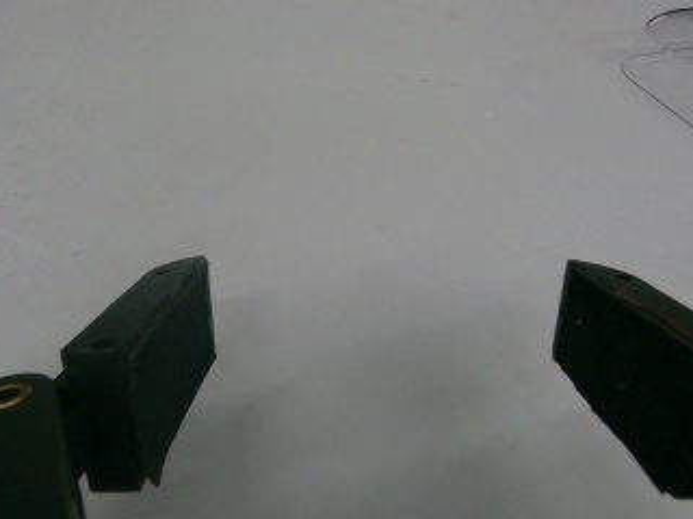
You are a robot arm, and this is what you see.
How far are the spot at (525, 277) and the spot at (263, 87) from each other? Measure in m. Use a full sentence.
As the crow flies, the spot at (525, 277) to the spot at (263, 87) is 0.164 m.
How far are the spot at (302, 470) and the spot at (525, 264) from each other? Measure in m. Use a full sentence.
As the crow flies, the spot at (302, 470) to the spot at (525, 264) is 0.113 m.
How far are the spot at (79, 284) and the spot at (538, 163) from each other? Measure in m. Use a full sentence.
As the crow flies, the spot at (79, 284) to the spot at (538, 163) is 0.200 m.
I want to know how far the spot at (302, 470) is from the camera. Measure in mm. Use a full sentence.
The distance from the camera to the spot at (302, 470) is 131 mm.
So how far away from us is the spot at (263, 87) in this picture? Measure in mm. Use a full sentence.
The estimated depth of the spot at (263, 87) from the camera is 247 mm.
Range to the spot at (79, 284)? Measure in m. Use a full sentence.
The camera is separated from the spot at (79, 284) by 0.155 m.
